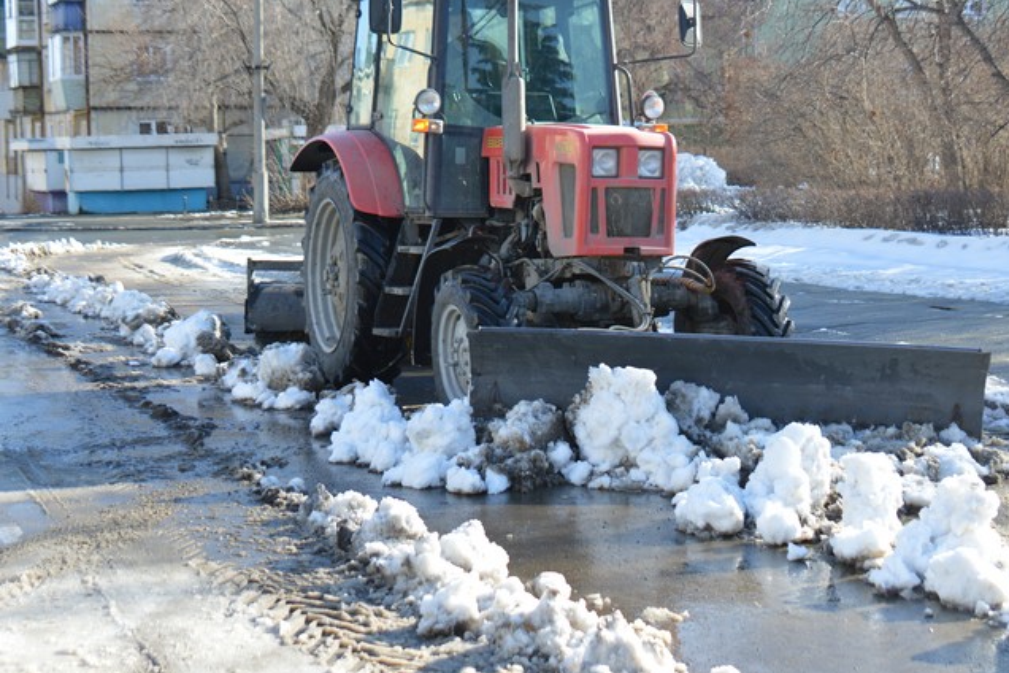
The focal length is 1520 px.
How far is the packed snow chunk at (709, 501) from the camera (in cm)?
622.3
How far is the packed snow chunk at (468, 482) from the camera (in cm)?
691.4
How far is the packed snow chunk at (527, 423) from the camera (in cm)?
725.4
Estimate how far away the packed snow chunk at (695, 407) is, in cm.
743.0
